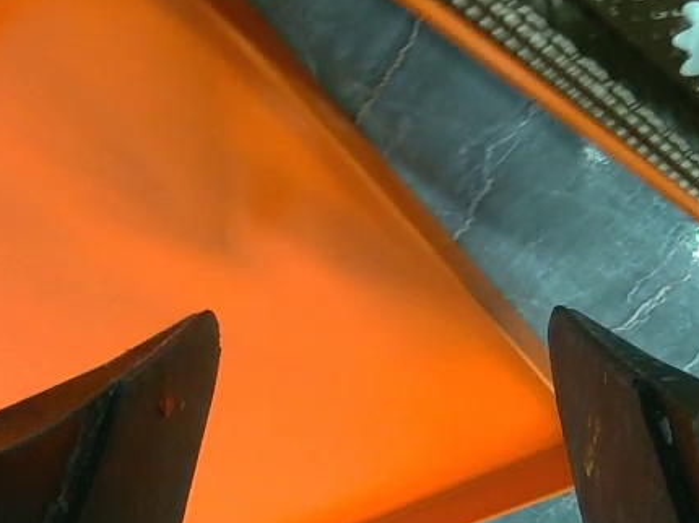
The z-distance from the camera to the surface at [36, 293] is 192 millimetres.
Between the surface at [696, 392] and the surface at [514, 252], the more distant from the lens is the surface at [514, 252].
As the crow flies, the surface at [690, 90] to the surface at [696, 392] is 50 millimetres.
The surface at [696, 369] and the surface at [690, 90] differ in depth, and the closer of them is the surface at [690, 90].
The surface at [158, 488] lies at roughly 112 millimetres from the camera.
The range from the camera to the surface at [145, 445] is 107 millimetres.
